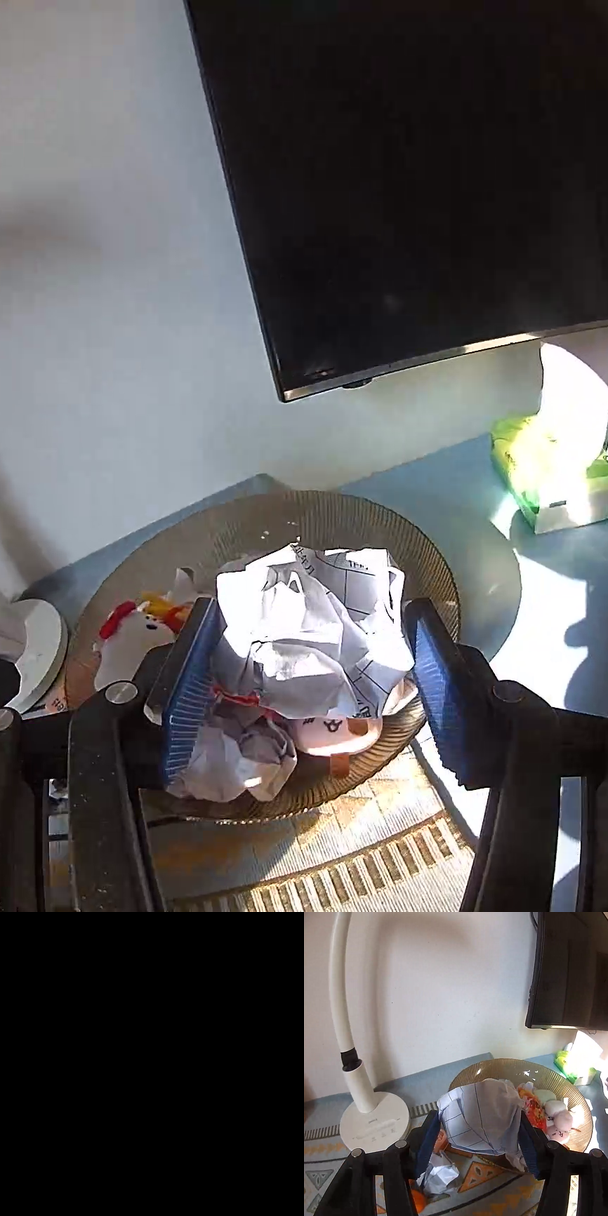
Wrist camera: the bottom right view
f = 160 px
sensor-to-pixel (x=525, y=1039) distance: 47 centimetres
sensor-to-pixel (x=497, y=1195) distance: 17 centimetres
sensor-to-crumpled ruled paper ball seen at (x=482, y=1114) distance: 10 centimetres
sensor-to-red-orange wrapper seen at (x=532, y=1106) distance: 22 centimetres
